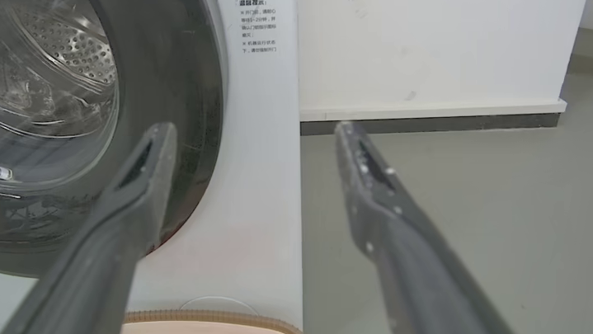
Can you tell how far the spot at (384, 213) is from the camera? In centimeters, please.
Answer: 8.6 cm
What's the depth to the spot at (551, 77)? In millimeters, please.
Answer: 995 mm
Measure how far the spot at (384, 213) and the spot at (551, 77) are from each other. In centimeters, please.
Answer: 109.9 cm
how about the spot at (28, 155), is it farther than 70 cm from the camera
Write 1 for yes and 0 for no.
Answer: 0
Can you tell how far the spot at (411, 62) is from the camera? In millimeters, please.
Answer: 969 mm
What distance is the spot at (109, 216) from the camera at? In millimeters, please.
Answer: 81 mm
